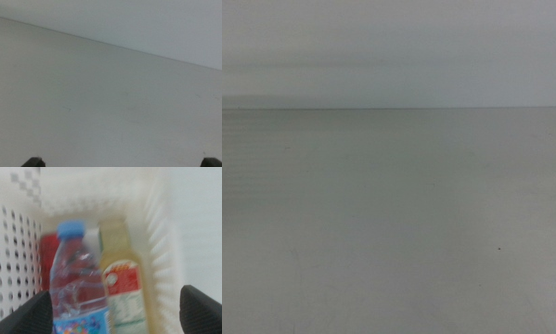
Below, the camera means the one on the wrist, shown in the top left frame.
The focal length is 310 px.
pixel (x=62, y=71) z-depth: 594 mm
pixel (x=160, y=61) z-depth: 629 mm
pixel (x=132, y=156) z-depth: 452 mm
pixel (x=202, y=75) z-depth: 600 mm
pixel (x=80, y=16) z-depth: 663 mm
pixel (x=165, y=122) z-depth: 504 mm
